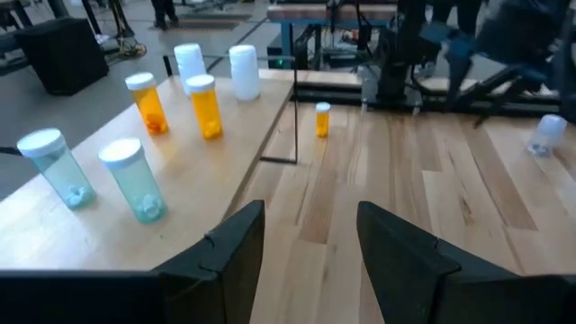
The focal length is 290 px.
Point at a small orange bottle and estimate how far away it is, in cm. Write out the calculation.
Position in the image: (140, 82)
Edges: (136, 74), (163, 132)
Size in the image = √((163 − 136)² + (132 − 74)²) = 64 px
True size ≈ 6.4 cm
Depth = focal length × true size ÷ size in the image = 290 × 6.4 ÷ 64 = 29.0 cm
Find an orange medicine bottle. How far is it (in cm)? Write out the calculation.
Position in the image: (201, 84)
Edges: (199, 76), (215, 136)
Size in the image = √((215 − 199)² + (136 − 76)²) = 62 px
True size ≈ 6.2 cm
Depth = focal length × true size ÷ size in the image = 290 × 6.2 ÷ 62 = 29.0 cm
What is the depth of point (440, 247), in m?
0.071
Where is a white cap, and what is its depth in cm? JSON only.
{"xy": [42, 142], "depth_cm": 20.3}
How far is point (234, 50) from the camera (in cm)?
34.6
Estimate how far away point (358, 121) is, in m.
0.599
